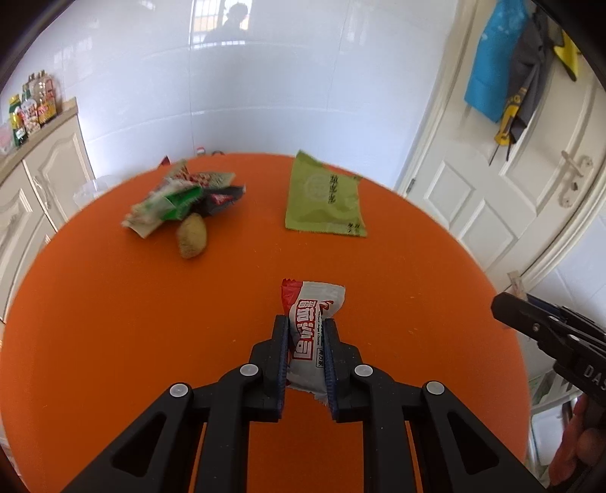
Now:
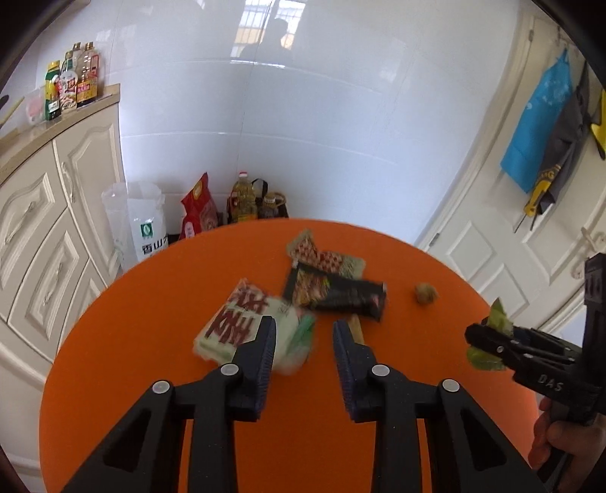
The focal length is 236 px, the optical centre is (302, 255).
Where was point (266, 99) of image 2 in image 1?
[214, 75]
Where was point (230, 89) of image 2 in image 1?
[183, 74]
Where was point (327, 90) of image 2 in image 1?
[264, 56]
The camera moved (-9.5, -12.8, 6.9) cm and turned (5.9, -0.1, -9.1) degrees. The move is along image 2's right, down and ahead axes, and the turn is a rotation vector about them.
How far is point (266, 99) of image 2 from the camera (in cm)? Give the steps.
Match in image 1: (214, 75)
Lens distortion: too large to triangulate
Depth ≈ 58.4 cm
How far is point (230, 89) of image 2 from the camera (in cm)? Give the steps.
Match in image 1: (183, 74)
Lens distortion: too large to triangulate
Depth ≈ 55.0 cm
